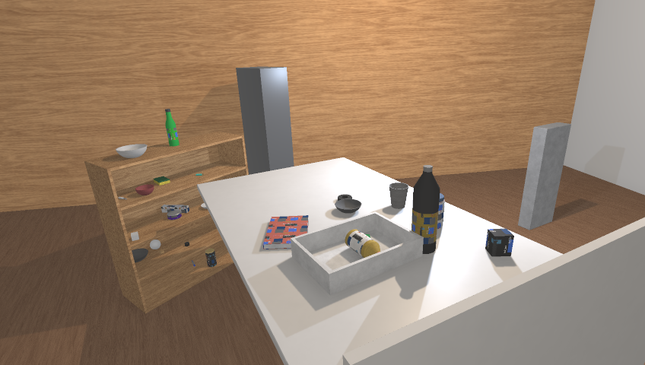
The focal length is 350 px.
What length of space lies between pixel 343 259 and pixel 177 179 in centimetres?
151.8

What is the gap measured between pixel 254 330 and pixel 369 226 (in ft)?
3.310

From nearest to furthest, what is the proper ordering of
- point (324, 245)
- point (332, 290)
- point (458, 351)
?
1. point (458, 351)
2. point (332, 290)
3. point (324, 245)

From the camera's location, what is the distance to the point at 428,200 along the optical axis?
1.159m

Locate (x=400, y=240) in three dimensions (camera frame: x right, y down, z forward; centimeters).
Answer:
(28.8, 21.5, 128.5)

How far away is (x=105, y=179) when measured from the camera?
1844mm

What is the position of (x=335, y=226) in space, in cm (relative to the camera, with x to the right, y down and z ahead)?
(4.7, 16.4, 130.0)

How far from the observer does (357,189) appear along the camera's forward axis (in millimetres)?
1847

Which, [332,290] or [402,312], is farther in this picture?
[332,290]

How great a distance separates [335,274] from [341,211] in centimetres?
58.7

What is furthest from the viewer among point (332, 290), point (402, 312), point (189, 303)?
point (189, 303)

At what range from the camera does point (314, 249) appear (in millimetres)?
1280

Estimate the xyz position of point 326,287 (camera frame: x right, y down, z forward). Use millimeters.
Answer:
(13, 315, 1047)

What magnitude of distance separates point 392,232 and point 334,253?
9.51 inches

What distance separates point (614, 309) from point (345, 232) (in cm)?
79.8

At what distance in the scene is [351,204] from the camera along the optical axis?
5.359ft

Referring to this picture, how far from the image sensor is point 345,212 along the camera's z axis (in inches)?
61.14

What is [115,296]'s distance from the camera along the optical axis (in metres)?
2.263

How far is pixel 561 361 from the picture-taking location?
29.66 inches

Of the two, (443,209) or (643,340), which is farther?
(443,209)

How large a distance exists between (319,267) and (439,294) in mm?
363

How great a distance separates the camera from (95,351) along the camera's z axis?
6.017 feet

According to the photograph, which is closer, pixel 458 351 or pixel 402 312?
pixel 458 351
